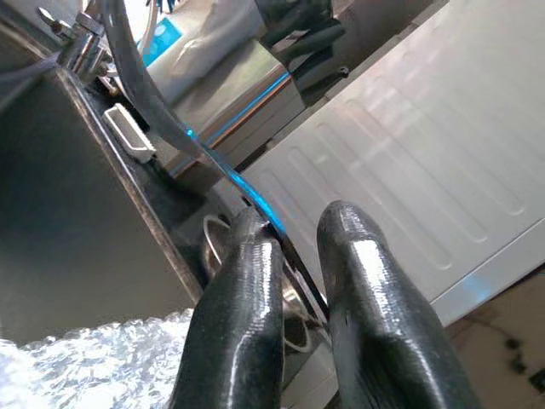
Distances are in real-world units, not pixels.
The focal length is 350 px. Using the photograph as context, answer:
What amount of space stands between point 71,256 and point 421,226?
0.588 metres

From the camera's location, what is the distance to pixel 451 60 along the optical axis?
712 millimetres

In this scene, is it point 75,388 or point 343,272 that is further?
point 75,388

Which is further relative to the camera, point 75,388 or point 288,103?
point 288,103

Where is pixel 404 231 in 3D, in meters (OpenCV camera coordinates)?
(0.256, 0.061, 0.664)

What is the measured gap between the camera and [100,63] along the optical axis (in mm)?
338

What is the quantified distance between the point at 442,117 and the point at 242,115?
45.1 cm

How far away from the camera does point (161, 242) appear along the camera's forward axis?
1.123 ft

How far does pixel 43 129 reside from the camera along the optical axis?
41.5 cm

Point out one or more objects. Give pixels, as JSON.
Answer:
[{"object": "thin handle", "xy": [223, 167]}]

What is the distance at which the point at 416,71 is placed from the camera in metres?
0.724

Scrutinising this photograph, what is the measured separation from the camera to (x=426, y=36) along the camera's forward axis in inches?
28.94

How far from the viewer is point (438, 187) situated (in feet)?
2.186

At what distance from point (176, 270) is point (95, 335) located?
0.187 metres

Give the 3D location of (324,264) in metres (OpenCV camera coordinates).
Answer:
(0.013, 0.016, 0.085)

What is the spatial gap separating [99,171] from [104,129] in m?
0.061

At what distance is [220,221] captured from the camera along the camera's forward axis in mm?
436

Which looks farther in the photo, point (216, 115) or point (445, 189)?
point (445, 189)
